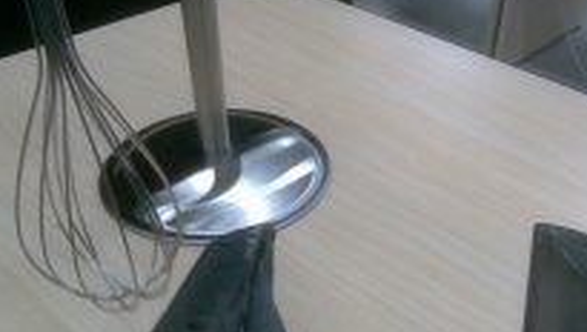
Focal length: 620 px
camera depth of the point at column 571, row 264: 78 mm
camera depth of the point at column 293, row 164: 409 mm
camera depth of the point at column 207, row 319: 73 mm
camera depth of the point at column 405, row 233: 362 mm
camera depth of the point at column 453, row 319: 307 mm
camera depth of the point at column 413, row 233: 362 mm
